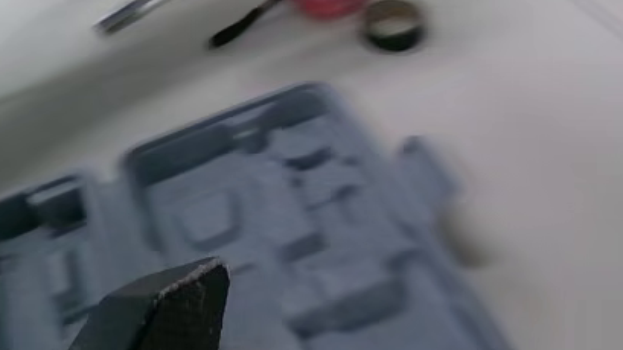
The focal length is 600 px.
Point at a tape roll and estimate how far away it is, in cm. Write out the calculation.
Location: (395, 25)
Opposite edges: (363, 25), (425, 25)
Apparent span = 425 - 363 = 62 px
True span ≈ 3.9 cm
Distance = focal length · true span / apparent span = 600 · 3.9 / 62 = 37.7 cm
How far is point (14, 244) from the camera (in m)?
0.295
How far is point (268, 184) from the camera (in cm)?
29.3
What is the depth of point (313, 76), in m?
0.361
